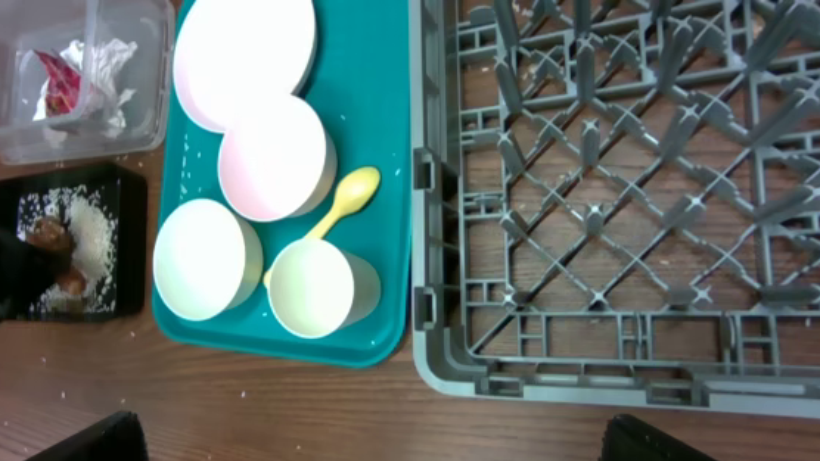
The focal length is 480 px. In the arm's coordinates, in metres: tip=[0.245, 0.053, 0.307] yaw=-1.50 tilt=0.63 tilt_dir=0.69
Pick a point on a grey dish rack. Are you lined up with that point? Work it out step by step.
Grey dish rack: pixel (630, 193)
Spot straight below the gripper: (523, 332)
Error right in the picture ≈ 0.078 m
Error up in the picture ≈ 0.105 m
Picture right, in the arm's axes = (cos(yaw), sin(yaw)) = (cos(-1.50), sin(-1.50)) = (0.071, -0.997)
Picture up, in the arm's axes = (-sin(yaw), cos(yaw)) = (0.997, 0.071)
Move = error right × picture right + error up × picture up = 0.078 × (0.071, -0.997) + 0.105 × (0.997, 0.071) = (0.110, -0.070) m
Goal = tip + move = (0.245, 0.053) + (0.110, -0.070) = (0.355, -0.017) m
Length of the move = √(0.110² + (-0.070)²) = 0.130 m
Lined up (within 0.02 m)? 0.130 ≥ 0.02, so no
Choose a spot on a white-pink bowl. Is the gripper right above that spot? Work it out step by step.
White-pink bowl: pixel (276, 152)
Spot straight below the gripper: (523, 332)
Error right in the picture ≈ -0.235 m
Error up in the picture ≈ 0.171 m
Picture right, in the arm's axes = (cos(yaw), sin(yaw)) = (cos(-1.50), sin(-1.50)) = (0.071, -0.997)
Picture up, in the arm's axes = (-sin(yaw), cos(yaw)) = (0.997, 0.071)
Move = error right × picture right + error up × picture up = -0.235 × (0.071, -0.997) + 0.171 × (0.997, 0.071) = (0.154, 0.246) m
Goal = tip + move = (0.245, 0.053) + (0.154, 0.246) = (0.399, 0.299) m
Length of the move = √(0.154² + 0.246²) = 0.290 m
Lined up (within 0.02 m)? 0.290 ≥ 0.02, so no
